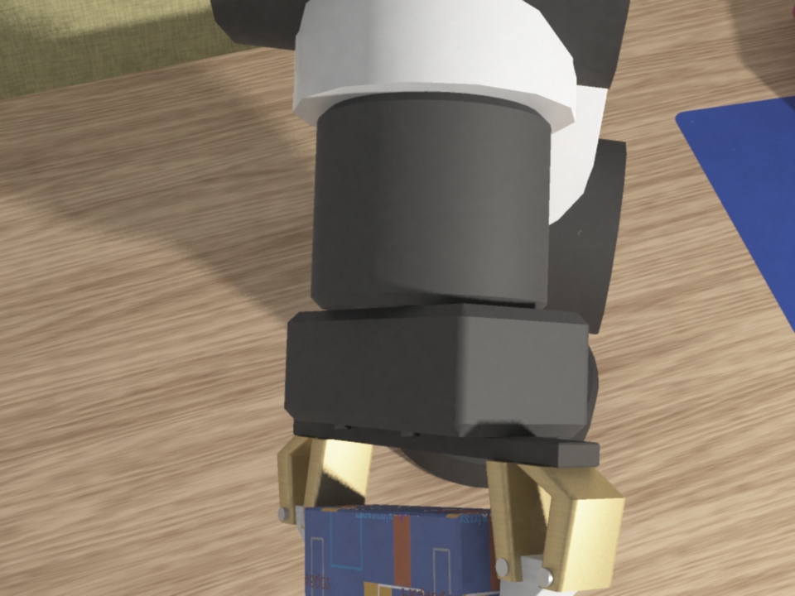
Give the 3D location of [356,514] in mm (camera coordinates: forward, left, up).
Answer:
(334, 12, -62)

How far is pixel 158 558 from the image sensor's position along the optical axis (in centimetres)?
69.2

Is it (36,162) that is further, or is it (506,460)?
(36,162)

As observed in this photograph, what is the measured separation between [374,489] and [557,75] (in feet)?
1.473

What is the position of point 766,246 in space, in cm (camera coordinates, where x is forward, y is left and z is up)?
(86.0, -27.2, 3.8)

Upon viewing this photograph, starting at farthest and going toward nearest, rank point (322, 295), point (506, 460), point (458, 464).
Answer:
point (458, 464) > point (322, 295) > point (506, 460)

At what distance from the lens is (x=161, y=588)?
0.680m

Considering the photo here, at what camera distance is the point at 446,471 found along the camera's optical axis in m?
0.717

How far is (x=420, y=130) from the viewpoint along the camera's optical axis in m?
0.305

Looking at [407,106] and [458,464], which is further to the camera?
[458,464]

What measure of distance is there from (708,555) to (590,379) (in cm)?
12.7

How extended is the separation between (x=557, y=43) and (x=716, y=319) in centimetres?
53.7

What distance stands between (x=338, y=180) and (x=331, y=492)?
0.343 ft

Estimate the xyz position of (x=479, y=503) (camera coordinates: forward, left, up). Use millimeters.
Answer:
(718, -51, -126)

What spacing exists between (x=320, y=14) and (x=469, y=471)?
43.7cm

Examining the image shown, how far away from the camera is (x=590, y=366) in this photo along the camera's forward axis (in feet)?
2.440

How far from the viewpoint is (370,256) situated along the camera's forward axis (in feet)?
1.007

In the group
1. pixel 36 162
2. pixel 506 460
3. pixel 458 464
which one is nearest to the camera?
pixel 506 460

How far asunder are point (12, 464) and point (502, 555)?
0.522m

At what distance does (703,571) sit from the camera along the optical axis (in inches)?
27.15

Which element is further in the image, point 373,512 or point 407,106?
point 373,512

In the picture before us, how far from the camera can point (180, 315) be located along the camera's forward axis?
0.813m

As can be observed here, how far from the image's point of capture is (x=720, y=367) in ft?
2.585
